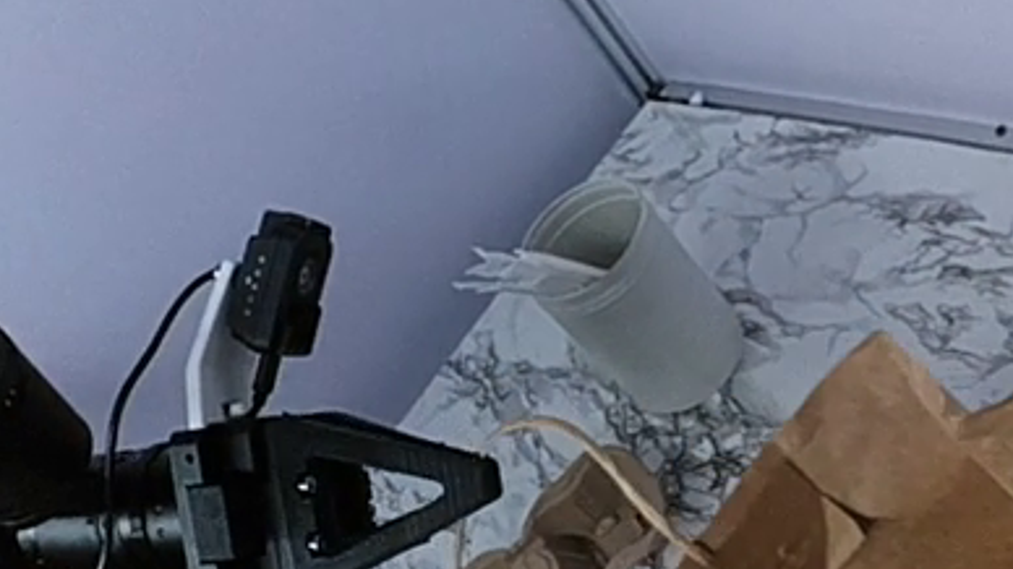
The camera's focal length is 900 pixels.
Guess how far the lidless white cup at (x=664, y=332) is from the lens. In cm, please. 62.5 centimetres.
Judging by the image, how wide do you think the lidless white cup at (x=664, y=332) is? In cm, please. 9.6 centimetres.
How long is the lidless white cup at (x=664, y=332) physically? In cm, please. 18.2 centimetres.
